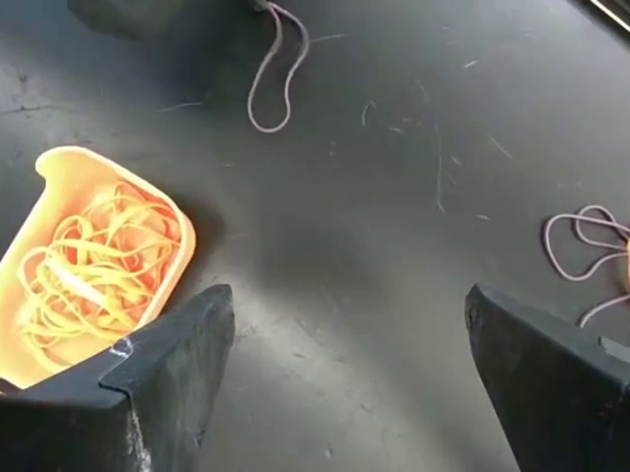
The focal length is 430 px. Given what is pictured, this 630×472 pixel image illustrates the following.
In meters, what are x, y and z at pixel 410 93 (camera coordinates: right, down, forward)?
(0.071, -0.106, 0.316)

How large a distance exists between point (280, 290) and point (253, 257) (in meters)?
0.031

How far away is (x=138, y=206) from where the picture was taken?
0.289m

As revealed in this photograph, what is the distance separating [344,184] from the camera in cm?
31.4

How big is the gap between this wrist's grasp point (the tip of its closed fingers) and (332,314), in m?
0.205

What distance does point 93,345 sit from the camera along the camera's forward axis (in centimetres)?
30.0

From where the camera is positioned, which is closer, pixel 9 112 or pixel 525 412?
pixel 525 412

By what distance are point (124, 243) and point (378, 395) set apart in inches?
8.27

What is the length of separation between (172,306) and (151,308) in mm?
58

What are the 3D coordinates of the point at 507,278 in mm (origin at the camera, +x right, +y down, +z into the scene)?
(142, 32, 312)

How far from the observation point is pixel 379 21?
318 mm

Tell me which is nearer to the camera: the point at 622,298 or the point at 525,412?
the point at 525,412

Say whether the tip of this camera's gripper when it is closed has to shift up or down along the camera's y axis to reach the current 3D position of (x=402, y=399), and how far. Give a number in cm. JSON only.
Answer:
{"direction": "down", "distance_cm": 10.1}

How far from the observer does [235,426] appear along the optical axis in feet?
1.009

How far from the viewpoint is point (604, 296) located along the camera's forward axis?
0.311 m

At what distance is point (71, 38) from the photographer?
12.48 inches

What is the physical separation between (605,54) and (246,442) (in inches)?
15.53

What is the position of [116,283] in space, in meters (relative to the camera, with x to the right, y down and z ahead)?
(-0.132, 0.032, 0.282)

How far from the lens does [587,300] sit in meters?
0.311

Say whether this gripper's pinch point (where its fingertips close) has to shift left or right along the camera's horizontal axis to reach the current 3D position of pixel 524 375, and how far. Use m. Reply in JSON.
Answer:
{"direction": "right", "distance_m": 0.028}

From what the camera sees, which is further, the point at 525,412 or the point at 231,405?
the point at 231,405

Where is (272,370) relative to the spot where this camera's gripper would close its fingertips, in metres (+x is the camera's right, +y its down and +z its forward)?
(-0.042, 0.079, 0.200)

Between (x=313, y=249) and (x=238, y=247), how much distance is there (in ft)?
0.180

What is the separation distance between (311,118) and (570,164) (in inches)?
7.73

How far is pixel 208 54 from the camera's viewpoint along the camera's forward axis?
0.317 metres
